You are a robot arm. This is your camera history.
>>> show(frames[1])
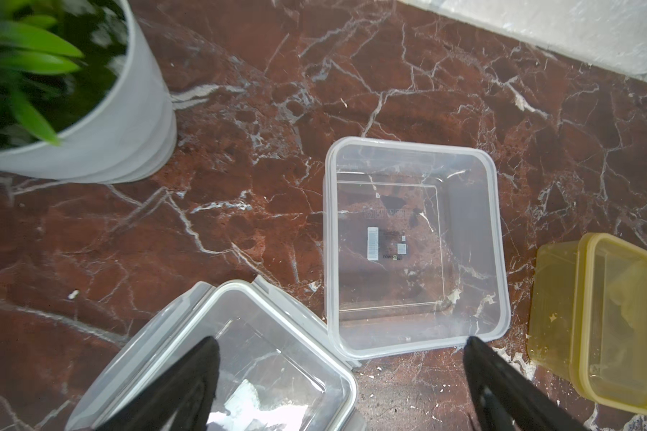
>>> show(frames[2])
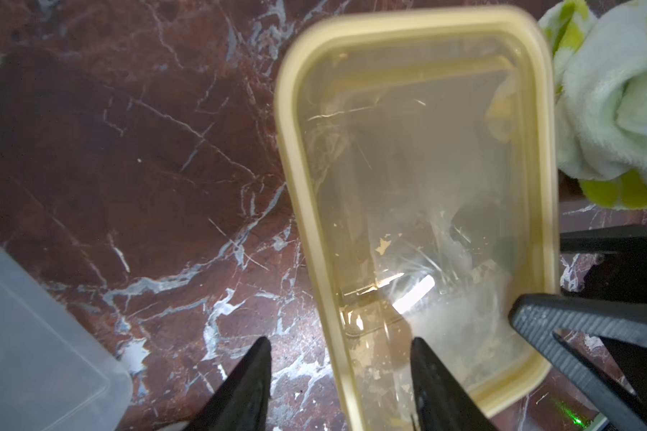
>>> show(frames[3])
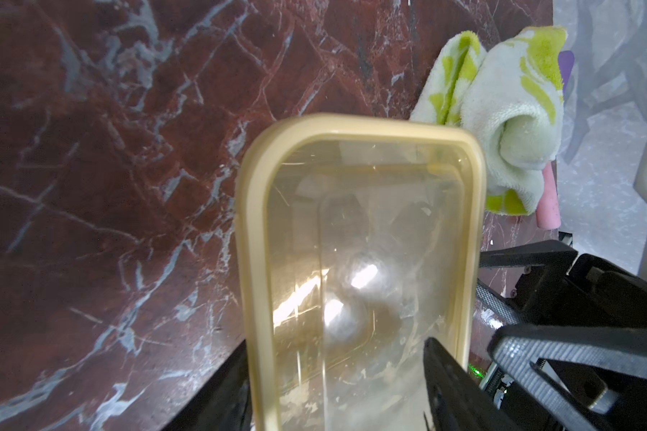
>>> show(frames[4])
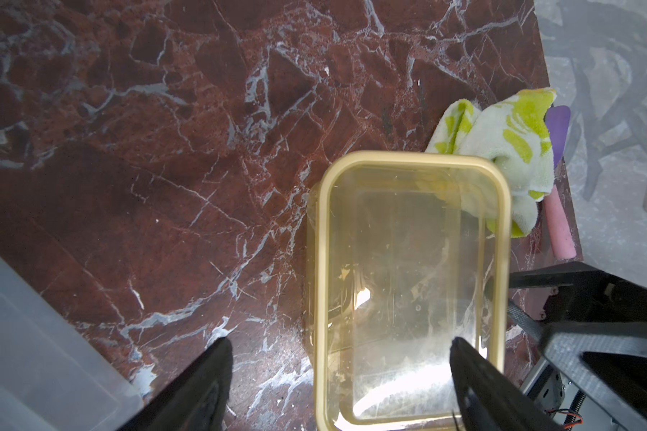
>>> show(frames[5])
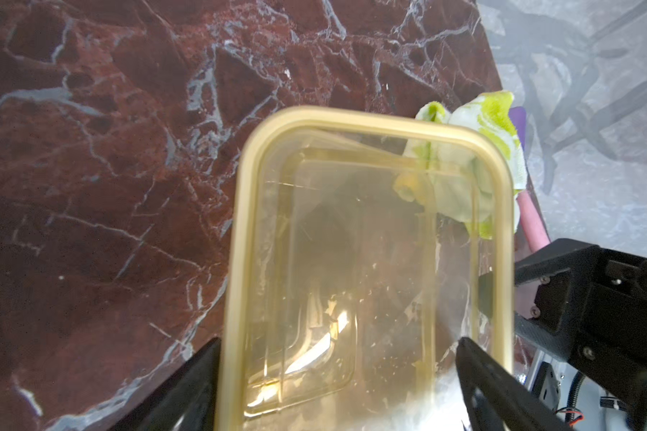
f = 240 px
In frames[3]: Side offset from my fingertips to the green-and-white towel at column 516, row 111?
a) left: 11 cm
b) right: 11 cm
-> b)
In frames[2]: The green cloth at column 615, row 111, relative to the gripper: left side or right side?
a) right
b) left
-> a)
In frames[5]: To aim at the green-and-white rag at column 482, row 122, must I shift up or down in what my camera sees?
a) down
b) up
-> b)
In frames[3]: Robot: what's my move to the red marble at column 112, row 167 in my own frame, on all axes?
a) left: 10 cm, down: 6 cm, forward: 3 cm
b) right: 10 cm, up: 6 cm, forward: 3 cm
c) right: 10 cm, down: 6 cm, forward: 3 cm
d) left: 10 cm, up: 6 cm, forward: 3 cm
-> d)
